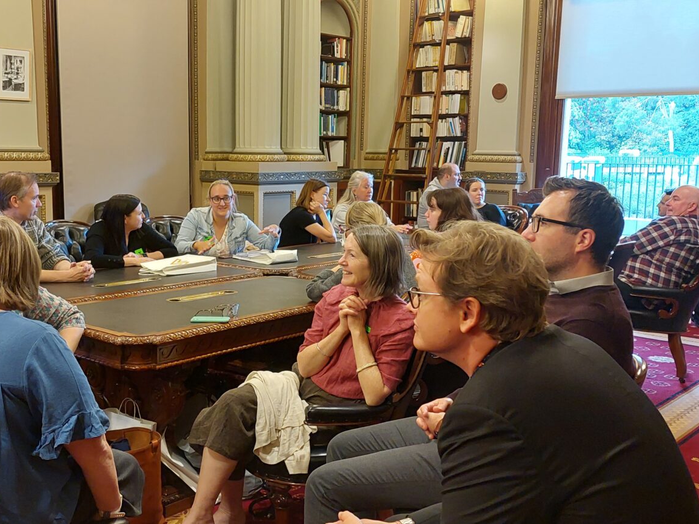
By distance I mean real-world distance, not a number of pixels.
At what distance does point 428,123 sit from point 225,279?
17.1ft

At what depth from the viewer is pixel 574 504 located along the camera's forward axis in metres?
1.27

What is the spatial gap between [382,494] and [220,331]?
3.18ft

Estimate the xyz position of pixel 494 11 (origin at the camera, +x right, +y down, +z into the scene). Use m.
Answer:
(1.41, -2.45, 8.00)

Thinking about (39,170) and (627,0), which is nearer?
(39,170)

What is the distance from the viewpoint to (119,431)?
6.91 ft

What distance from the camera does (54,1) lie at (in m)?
6.41

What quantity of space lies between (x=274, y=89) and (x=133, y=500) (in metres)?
5.85

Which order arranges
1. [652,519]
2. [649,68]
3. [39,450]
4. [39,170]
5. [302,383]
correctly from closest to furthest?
1. [652,519]
2. [39,450]
3. [302,383]
4. [39,170]
5. [649,68]

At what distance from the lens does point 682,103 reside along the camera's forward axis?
24.6 ft

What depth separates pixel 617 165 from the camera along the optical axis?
7955 millimetres

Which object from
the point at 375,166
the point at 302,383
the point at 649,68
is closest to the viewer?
the point at 302,383

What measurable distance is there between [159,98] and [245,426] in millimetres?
5537

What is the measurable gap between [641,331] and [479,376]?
14.1 feet

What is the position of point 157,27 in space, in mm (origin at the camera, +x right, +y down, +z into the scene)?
(-1750, -2143, 7215)

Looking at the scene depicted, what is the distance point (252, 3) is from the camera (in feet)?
23.6

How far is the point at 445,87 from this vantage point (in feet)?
27.9

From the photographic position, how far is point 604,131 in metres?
7.94

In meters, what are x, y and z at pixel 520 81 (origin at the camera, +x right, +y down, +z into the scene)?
(1.65, -1.76, 7.97)

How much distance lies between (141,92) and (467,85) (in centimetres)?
333

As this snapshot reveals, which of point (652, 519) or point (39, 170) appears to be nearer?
point (652, 519)

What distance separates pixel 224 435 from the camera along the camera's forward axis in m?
2.39

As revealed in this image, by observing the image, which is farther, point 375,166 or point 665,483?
point 375,166
